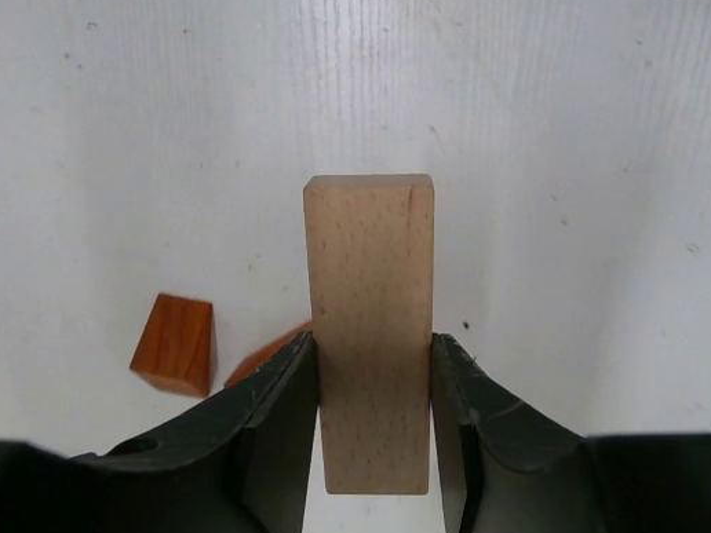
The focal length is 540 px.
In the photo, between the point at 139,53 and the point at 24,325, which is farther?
the point at 24,325

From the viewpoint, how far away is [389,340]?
0.14 meters

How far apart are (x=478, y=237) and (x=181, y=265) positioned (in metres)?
0.15

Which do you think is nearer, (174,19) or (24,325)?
(174,19)

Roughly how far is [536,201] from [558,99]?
45 millimetres

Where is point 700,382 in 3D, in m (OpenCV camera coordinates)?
(0.172, 0.058, 0.254)

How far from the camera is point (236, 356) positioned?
0.29 meters

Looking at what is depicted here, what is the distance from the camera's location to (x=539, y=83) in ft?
0.74

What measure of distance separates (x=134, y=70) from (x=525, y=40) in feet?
0.57

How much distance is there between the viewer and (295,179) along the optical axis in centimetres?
25.6

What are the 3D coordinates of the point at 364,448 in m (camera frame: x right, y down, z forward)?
(0.003, 0.050, 0.147)

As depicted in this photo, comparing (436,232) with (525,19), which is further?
(436,232)

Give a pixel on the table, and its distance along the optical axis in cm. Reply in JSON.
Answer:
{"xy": [611, 154], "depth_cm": 23.1}

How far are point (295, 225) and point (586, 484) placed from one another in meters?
0.23

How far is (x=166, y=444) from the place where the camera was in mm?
76

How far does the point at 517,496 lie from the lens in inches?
1.74

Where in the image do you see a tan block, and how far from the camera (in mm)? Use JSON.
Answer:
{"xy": [369, 280], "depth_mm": 130}

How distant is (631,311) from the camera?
0.25 meters

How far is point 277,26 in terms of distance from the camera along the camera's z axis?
0.781 feet
